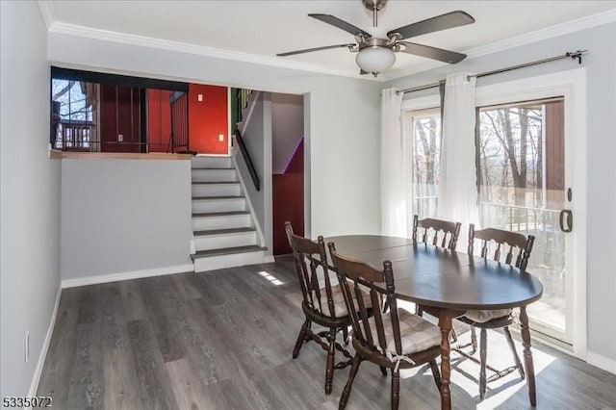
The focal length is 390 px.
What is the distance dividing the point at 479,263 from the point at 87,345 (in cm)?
290

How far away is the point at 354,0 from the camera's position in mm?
2480

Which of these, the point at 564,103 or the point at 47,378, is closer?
the point at 47,378

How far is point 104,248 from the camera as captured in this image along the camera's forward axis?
4.60 meters

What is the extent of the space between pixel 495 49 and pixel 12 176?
3.55 meters

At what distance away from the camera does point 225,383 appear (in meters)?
2.42

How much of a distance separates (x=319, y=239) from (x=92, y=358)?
6.11 ft

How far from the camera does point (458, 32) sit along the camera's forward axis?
3.06m

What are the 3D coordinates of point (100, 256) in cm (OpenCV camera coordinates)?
(-245, 61, 458)

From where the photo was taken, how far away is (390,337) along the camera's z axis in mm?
2010

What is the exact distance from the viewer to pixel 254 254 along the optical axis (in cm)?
537

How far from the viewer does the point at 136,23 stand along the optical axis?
9.50ft

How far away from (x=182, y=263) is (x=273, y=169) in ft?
6.79

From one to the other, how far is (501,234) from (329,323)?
1307mm

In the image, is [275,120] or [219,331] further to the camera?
[275,120]

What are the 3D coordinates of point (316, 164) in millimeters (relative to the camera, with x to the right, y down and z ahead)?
(89, -444, 4207)

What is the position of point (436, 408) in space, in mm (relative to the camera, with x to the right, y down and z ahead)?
(715, 1132, 2156)

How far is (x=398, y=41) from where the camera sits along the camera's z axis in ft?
7.41

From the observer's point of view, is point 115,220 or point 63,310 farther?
point 115,220

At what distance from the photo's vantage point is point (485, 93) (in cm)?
342

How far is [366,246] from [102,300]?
2802mm

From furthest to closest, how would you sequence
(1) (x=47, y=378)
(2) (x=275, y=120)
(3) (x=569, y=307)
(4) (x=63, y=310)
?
(2) (x=275, y=120) > (4) (x=63, y=310) > (3) (x=569, y=307) > (1) (x=47, y=378)

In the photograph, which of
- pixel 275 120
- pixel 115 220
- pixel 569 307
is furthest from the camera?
pixel 275 120
